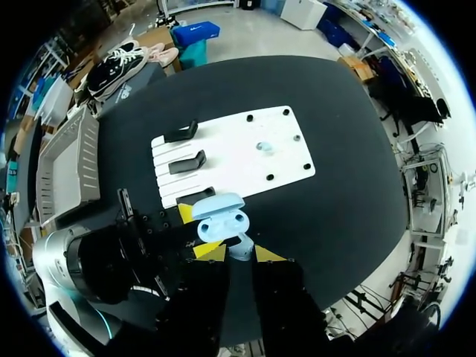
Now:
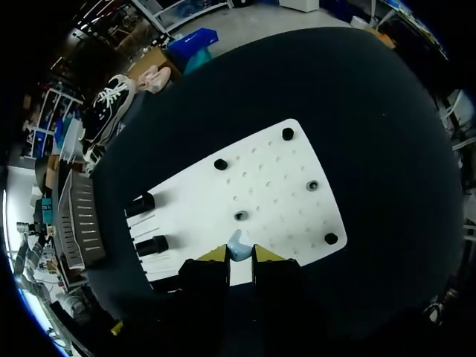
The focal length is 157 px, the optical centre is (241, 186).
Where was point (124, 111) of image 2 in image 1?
[132, 74]
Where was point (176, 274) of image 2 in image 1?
[201, 191]
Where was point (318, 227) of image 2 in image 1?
[299, 159]
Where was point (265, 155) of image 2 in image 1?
[274, 119]
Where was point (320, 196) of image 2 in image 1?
[300, 144]
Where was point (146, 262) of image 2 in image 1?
[167, 187]
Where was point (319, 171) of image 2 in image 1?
[300, 133]
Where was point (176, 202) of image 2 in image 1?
[213, 136]
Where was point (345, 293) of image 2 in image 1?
[318, 210]
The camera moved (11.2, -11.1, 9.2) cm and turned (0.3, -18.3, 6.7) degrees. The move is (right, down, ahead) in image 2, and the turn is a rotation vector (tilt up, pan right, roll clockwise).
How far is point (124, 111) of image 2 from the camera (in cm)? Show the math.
Match in image 1: (132, 74)
Lens distortion: too large to triangulate
Depth by eye ≈ 42.7 cm
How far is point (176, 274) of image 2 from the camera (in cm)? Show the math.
Match in image 1: (201, 191)
Lens distortion: too large to triangulate
Depth by eye ≈ 18.6 cm
